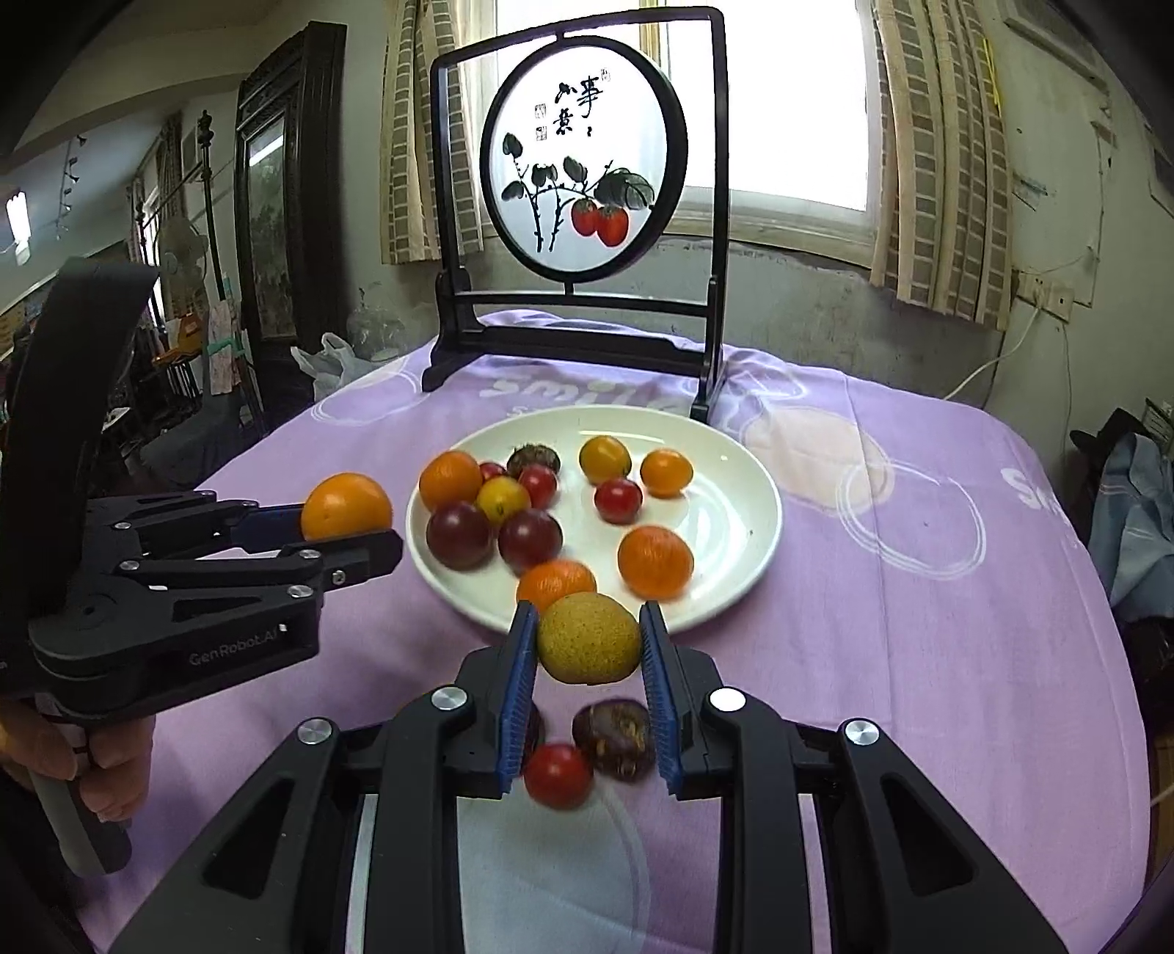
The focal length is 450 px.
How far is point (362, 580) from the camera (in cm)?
14.2
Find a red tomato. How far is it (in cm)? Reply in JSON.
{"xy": [556, 773], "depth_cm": 16.2}
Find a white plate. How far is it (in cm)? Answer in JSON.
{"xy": [727, 514], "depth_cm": 31.6}
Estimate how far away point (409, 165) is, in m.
0.83
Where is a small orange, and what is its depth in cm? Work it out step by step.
Location: (654, 558)
Opposite edges: (617, 562), (693, 562)
Apparent size = 693 - 617 = 76 px
True size ≈ 4.3 cm
Depth = focal length * true size / apparent size = 450 * 4.3 / 76 = 25.5 cm
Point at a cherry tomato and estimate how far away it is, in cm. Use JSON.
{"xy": [540, 481], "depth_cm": 32.1}
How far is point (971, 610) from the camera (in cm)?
22.5
